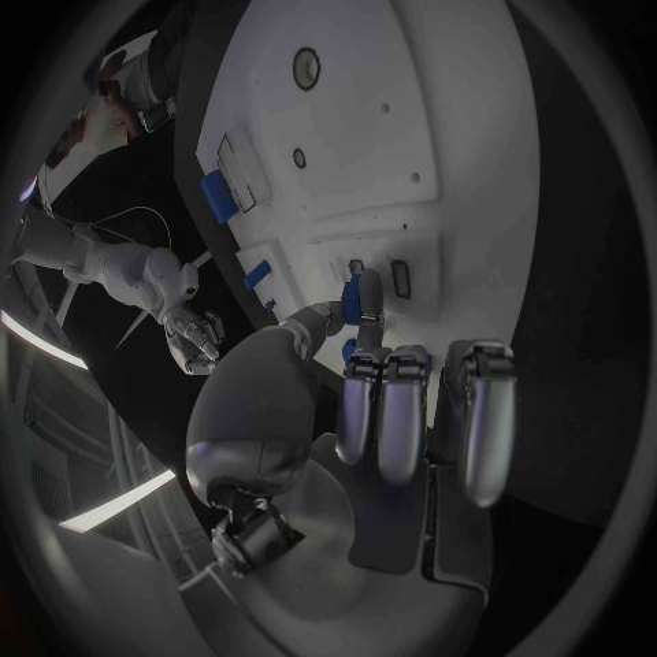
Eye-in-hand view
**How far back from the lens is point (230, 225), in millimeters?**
277 millimeters.

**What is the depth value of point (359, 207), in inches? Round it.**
4 inches.

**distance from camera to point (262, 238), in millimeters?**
230 millimeters.

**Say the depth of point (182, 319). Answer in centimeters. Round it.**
28 centimeters.

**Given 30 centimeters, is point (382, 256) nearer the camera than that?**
Yep.

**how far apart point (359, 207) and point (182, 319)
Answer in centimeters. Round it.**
35 centimeters.

